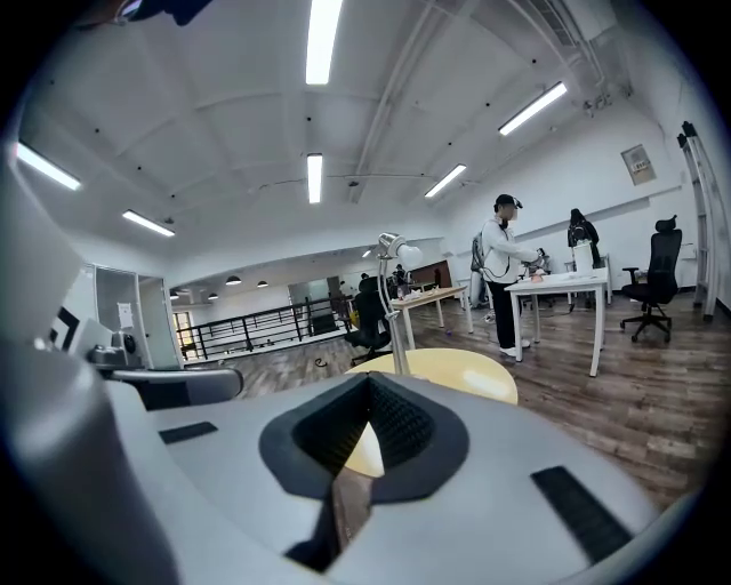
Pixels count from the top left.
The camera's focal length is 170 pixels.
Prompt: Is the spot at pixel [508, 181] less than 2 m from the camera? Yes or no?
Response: No.

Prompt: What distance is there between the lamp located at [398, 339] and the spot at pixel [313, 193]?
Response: 3.05 m.

